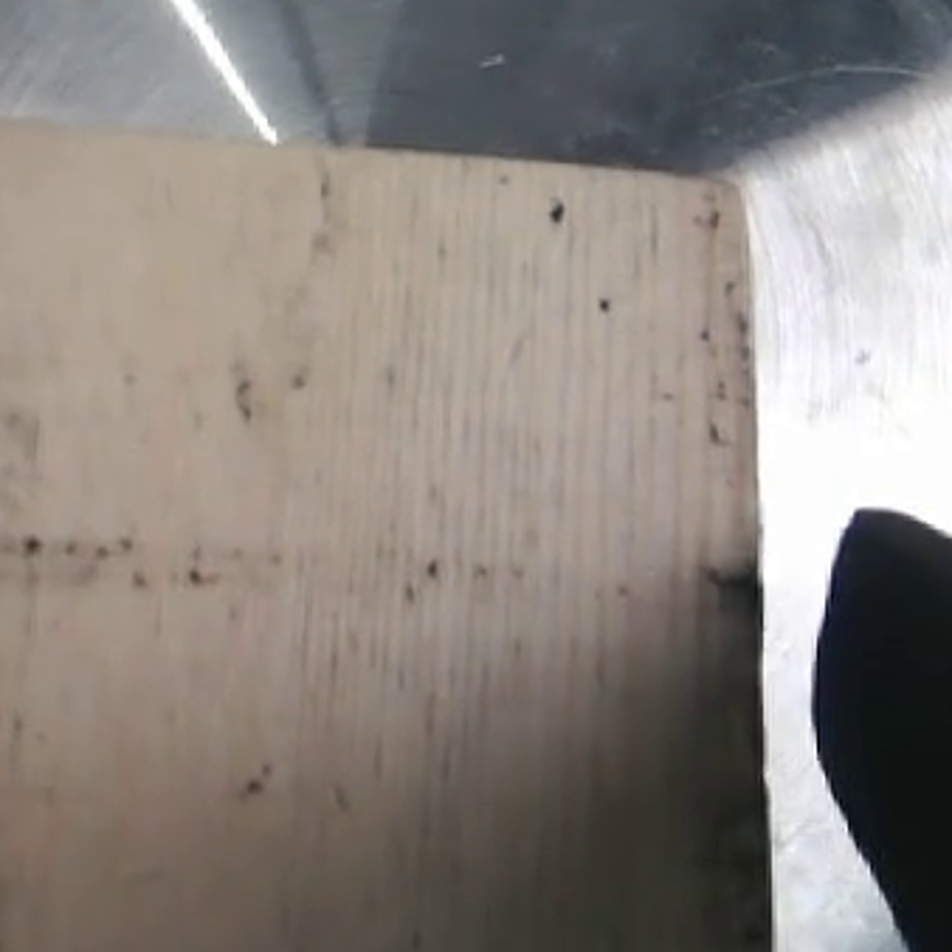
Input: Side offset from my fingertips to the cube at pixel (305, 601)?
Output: 0.1 centimeters right
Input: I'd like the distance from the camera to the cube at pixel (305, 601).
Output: Around 11.6 centimeters
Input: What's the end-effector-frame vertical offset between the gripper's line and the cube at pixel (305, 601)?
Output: 0.8 centimeters up
